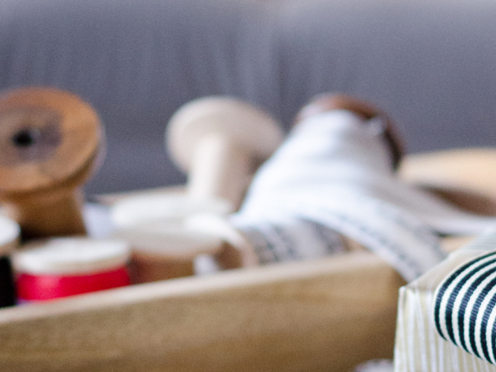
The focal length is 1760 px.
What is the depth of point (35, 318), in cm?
57.2
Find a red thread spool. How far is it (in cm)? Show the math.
Position in the image: (69, 268)
Opposite edges: (16, 275), (128, 261)
Size in the image = sqrt((128 - 16)**2 + (275 - 261)**2) = 113 px
Actual size ~ 3.8 cm
Depth = focal length * actual size / size in the image = 1760 * 3.8 / 113 = 59.2 cm
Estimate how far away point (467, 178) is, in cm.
77.9
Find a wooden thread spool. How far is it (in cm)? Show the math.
Position in the image: (220, 145)
Opposite edges: (178, 167), (272, 118)
Size in the image = sqrt((272 - 178)**2 + (167 - 118)**2) = 106 px
Actual size ~ 4.7 cm
Depth = focal length * actual size / size in the image = 1760 * 4.7 / 106 = 78.0 cm
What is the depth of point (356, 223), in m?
0.634
